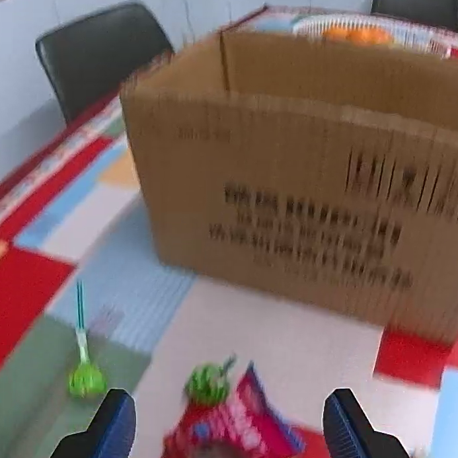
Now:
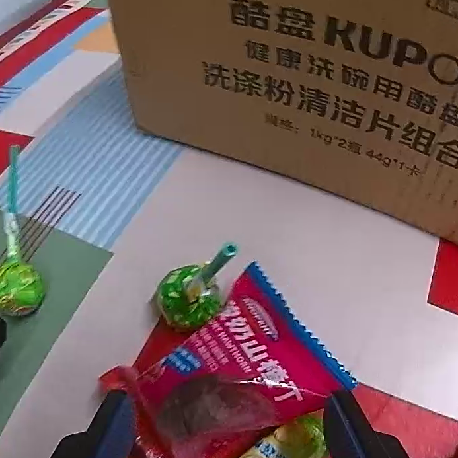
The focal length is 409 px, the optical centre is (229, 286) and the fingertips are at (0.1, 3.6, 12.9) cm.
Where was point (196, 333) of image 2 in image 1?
[215, 408]
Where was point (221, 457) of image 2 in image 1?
out of view
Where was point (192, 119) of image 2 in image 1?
[202, 258]
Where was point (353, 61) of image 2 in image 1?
[305, 223]
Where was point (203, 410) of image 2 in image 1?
[218, 456]
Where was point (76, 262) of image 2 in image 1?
[128, 363]
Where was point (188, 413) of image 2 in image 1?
out of view
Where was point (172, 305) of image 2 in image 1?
[199, 389]
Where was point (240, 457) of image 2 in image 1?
out of view
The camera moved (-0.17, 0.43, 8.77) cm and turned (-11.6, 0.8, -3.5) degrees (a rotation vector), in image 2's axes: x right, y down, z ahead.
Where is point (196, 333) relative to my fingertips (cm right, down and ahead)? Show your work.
Match in image 1: (215, 408)
Lens distortion: too large to triangulate
Estimated depth ≈ 13.1 cm
Right of the camera = (x - centre x) * depth / focal length = (196 - 229) * 13.1 / 409 = -1.1 cm
Down from the camera = (y - centre y) * depth / focal length = (333 - 286) * 13.1 / 409 = 1.5 cm
Offset = (right, down, depth) - fingertips = (-1.1, 1.5, 13.1) - (0.1, 3.6, 12.9) = (-1.2, -2.1, 0.2) cm
Between the fingers? no
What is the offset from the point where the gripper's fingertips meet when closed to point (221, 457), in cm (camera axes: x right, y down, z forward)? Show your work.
Match in image 1: out of view, so can't triangulate
Estimated depth ≈ 13.1 cm
Right of the camera ≈ -0.3 cm
Down from the camera ≈ 5.8 cm
Offset = (right, down, depth) - fingertips = (-0.3, 5.8, 13.1) - (0.1, 3.6, 12.9) = (-0.4, 2.2, 0.2) cm
Between the fingers? no
